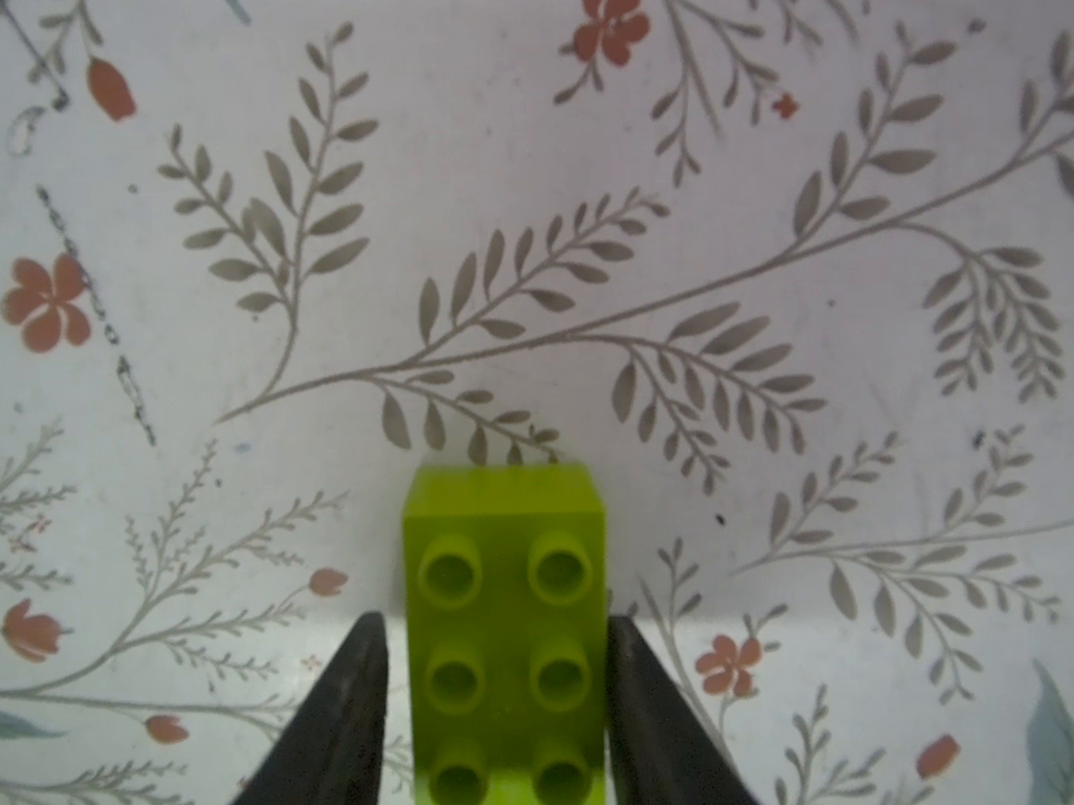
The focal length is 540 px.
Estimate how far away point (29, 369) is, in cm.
9.8
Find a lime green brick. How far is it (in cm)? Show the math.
Pixel: (503, 528)
Endpoints: (409, 650), (605, 649)
Apparent size = sqrt((605 - 409)**2 + (650 - 649)**2) = 196 px
Actual size ~ 3.1 cm
Depth = focal length * actual size / apparent size = 540 * 3.1 / 196 = 8.5 cm
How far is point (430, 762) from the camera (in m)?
0.087
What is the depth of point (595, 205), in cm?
9.6
